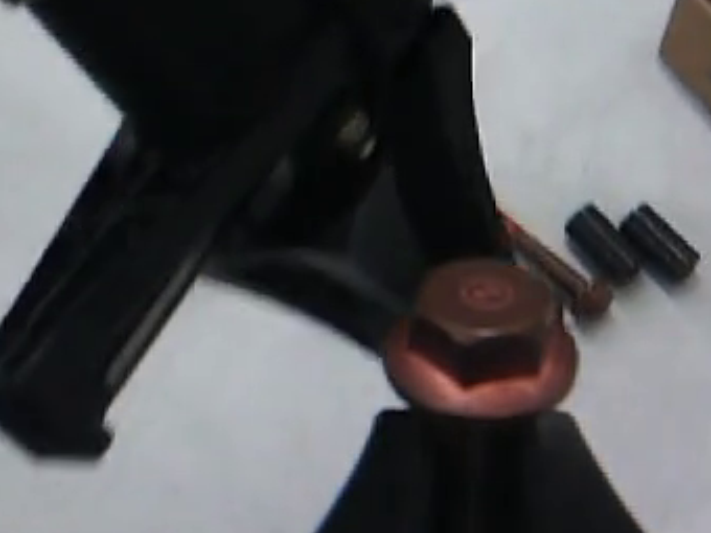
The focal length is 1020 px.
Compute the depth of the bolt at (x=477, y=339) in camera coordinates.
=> 0.096m or so.
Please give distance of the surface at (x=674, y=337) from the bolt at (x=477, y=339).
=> About 0.348m apart.
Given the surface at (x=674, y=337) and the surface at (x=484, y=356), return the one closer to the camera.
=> The surface at (x=484, y=356) is nearer the lens.
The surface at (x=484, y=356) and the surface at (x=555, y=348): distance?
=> I get 0.008m.
